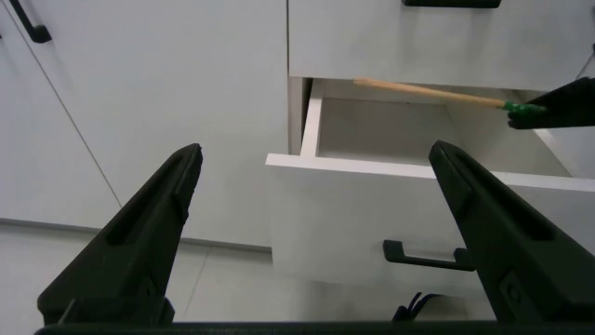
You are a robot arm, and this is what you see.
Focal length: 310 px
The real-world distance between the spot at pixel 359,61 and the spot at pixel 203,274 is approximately 574 millimetres.
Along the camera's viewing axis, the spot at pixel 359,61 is 392 millimetres out.
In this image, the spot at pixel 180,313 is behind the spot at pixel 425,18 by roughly 299 millimetres.
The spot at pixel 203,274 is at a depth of 698 millimetres.
